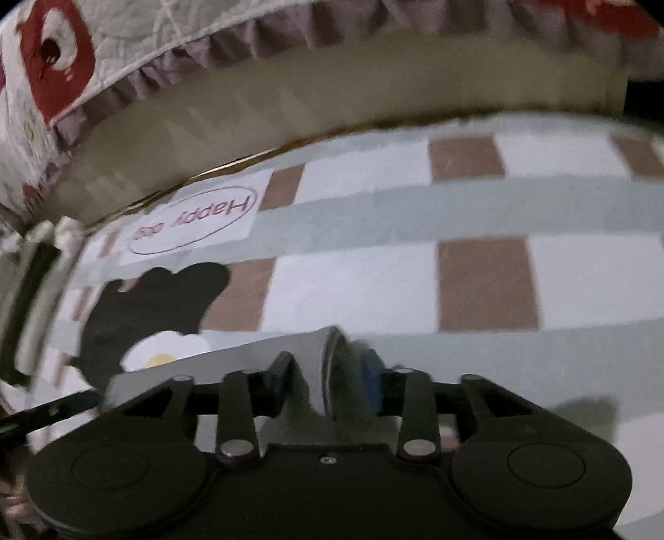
- Which has more distance from the camera: the spot at 344,209 or the spot at 465,359?
- The spot at 344,209.
- Between the spot at 353,40 and the spot at 454,334, which is at greater depth?
- The spot at 353,40.
- What's the depth of the spot at 550,312 in this frame?
- 6.1 in.
